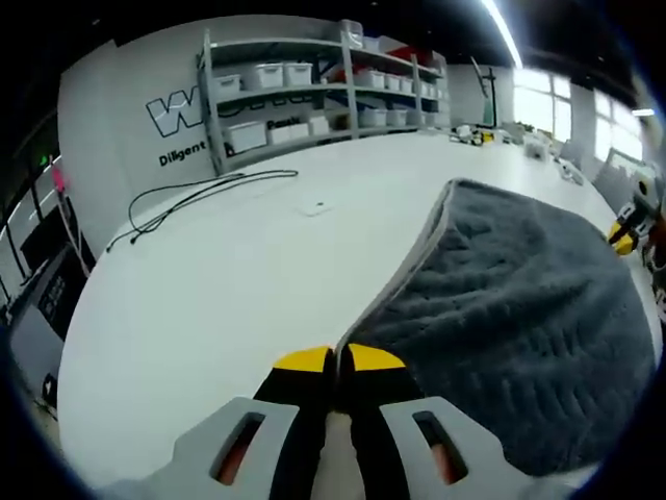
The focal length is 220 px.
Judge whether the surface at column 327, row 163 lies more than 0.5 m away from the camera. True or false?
true

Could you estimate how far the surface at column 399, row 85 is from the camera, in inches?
It's roughly 109.1 in from the lens.

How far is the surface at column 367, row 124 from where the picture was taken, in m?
That's 3.016 m.

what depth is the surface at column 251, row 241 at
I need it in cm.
Close to 26.3 cm.

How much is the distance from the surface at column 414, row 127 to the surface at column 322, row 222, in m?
3.859 m

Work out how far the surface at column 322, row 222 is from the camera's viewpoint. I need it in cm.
Depth: 28.0 cm.

